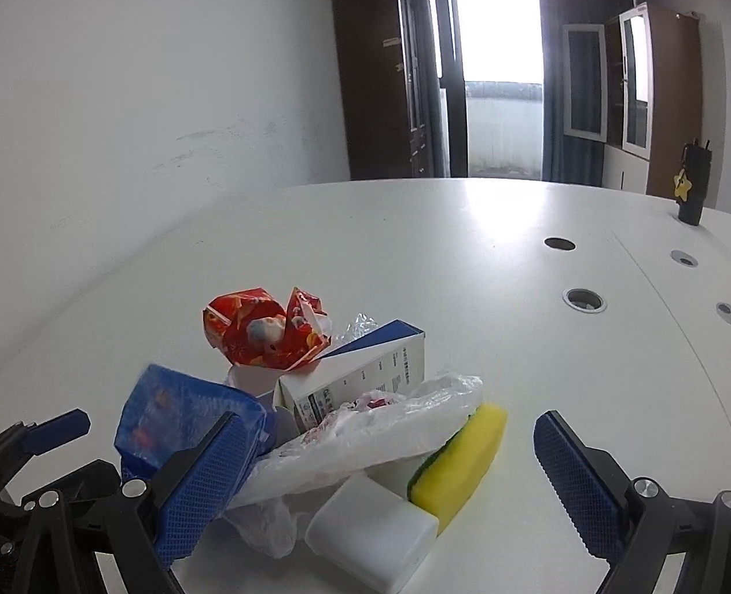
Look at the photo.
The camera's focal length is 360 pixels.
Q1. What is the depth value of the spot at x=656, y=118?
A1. That's 135.9cm.

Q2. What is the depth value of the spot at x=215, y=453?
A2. That's 8.7cm.

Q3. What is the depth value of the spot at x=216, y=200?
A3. That's 122.6cm.

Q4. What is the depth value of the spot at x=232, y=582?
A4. That's 18.1cm.

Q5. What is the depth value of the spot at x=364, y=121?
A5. That's 222.0cm.

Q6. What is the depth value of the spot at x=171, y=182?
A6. That's 99.2cm.

